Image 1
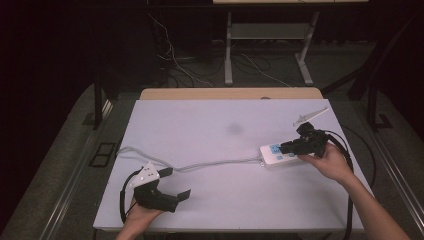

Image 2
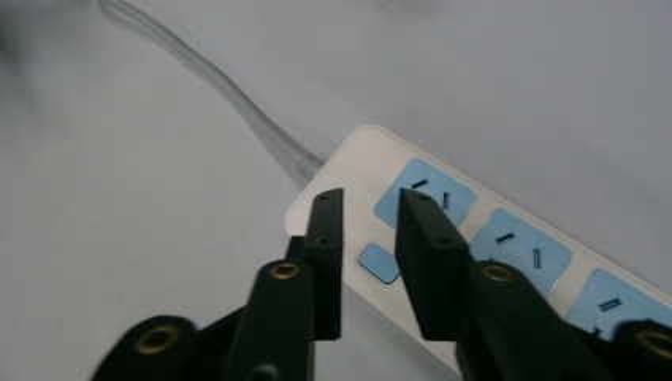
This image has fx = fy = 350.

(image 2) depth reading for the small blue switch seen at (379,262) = 15 cm.
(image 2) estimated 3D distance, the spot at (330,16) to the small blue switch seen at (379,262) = 18 cm.
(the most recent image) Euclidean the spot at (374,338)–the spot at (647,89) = 19 cm.
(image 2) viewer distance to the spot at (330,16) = 24 cm.
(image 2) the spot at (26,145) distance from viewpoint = 25 cm.
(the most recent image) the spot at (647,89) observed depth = 18 cm.
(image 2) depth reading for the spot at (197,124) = 23 cm.
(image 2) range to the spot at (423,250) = 8 cm.
